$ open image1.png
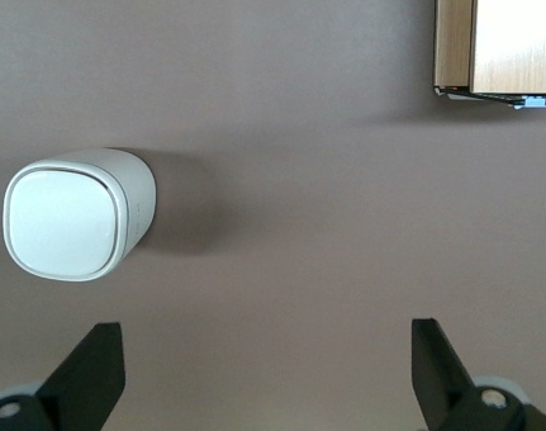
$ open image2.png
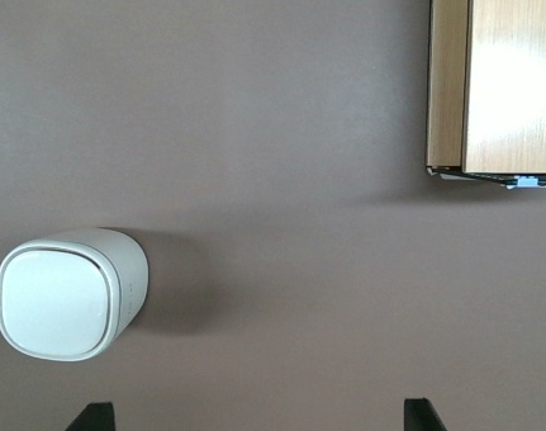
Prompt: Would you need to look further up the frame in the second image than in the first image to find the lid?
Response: No

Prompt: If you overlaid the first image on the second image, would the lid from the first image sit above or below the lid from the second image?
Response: Above

